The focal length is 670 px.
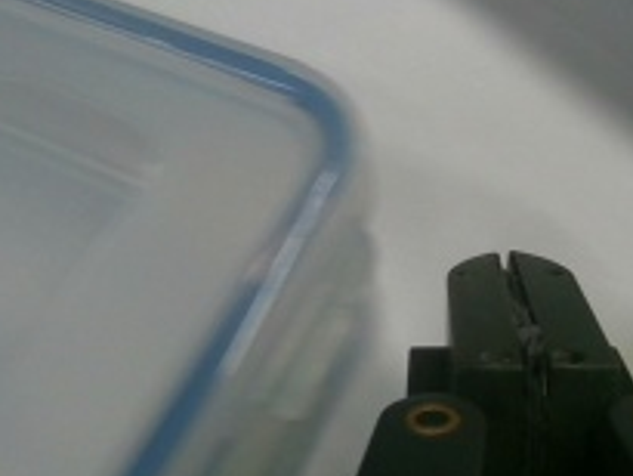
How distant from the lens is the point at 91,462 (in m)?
0.162

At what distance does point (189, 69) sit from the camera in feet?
0.711

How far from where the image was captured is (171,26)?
0.227m

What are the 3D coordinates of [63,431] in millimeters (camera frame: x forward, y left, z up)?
(167, 57, -45)

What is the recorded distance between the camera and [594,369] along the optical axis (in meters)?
0.072

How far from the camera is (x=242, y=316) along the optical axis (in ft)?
0.562

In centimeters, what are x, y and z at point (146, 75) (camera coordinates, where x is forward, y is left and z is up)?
(21.9, 4.9, 4.9)

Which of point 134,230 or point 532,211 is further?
point 134,230

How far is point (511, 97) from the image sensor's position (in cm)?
18.7

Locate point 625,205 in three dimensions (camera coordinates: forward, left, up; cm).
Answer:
(16.3, -7.9, 0.9)

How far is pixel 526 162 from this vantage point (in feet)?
0.576

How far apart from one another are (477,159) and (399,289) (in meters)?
0.043

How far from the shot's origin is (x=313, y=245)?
17.7 cm

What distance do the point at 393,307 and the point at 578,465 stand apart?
0.302 feet

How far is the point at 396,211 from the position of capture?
177 millimetres

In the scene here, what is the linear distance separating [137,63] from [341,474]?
142 millimetres

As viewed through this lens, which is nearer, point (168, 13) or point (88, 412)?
point (88, 412)

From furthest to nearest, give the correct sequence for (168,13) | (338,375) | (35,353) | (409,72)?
(168,13), (409,72), (35,353), (338,375)

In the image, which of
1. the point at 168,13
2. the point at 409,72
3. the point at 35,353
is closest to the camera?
the point at 35,353

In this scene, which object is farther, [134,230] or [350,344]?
[134,230]

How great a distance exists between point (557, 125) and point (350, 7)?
0.257 ft

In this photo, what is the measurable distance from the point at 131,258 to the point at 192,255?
1.6 centimetres
